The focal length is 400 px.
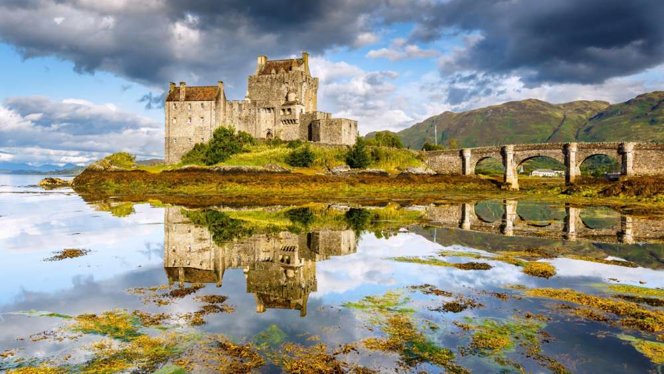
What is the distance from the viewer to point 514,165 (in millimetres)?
70438

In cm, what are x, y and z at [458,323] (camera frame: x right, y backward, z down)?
(269, -843, 290)

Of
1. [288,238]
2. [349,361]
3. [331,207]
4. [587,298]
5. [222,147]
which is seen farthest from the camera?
[222,147]

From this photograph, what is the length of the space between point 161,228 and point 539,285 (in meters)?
17.4

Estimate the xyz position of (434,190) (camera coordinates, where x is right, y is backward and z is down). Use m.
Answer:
(14.09, -54.41, 0.46)

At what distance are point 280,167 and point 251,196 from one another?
1611 cm

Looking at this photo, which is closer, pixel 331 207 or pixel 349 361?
pixel 349 361

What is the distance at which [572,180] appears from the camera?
210ft

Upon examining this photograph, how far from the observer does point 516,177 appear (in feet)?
232

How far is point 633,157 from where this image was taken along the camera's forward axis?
201 ft

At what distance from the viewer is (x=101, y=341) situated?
24.5 ft

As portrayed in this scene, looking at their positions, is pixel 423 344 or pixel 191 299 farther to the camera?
pixel 191 299

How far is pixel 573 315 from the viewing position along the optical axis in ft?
28.9

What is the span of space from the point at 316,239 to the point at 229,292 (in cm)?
747

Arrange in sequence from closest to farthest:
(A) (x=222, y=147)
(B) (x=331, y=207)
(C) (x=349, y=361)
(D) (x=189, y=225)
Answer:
(C) (x=349, y=361), (D) (x=189, y=225), (B) (x=331, y=207), (A) (x=222, y=147)

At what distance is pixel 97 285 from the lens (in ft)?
36.5

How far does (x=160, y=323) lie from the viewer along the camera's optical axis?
838 centimetres

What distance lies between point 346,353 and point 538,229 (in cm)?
1850

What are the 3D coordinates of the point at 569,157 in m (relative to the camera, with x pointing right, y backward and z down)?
(39.37, -65.69, -4.96)

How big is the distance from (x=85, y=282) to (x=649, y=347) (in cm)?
1354

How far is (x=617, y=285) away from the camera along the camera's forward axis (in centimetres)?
1113

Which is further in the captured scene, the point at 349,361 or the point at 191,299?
the point at 191,299

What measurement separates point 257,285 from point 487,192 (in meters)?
49.7
